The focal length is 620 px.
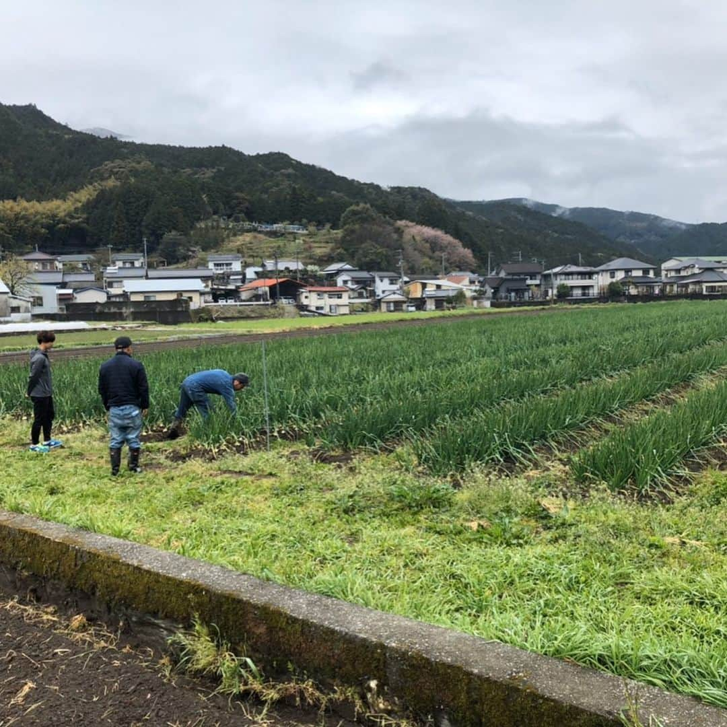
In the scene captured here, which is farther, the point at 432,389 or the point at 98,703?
the point at 432,389

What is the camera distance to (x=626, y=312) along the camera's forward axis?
32.3 metres

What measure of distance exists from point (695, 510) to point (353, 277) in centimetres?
7037

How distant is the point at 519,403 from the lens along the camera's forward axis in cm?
754

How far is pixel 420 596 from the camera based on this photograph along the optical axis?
289 cm

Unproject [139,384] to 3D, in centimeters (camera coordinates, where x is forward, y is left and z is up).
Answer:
(580, 209, -20)

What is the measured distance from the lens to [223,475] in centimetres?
556

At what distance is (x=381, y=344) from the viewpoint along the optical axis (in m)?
15.9

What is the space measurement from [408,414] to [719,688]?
4.79 meters

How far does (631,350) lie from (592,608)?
10716 mm

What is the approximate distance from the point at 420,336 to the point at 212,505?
15032mm

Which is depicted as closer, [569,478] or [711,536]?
[711,536]

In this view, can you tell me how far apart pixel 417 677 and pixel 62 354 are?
20.5 meters

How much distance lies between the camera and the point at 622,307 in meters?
40.0

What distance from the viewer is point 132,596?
284 cm

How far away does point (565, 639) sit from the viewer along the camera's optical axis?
229 cm

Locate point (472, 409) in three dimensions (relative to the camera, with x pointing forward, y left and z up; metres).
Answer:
(7.40, -1.30, -0.55)

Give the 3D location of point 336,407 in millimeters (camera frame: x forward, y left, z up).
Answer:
(7781, 332, -550)

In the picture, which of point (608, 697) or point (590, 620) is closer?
point (608, 697)

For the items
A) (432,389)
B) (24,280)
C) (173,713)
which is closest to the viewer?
(173,713)

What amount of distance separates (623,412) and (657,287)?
71556 mm

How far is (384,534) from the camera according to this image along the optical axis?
3828mm

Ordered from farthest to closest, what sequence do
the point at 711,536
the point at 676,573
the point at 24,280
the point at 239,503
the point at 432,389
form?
the point at 24,280 → the point at 432,389 → the point at 239,503 → the point at 711,536 → the point at 676,573
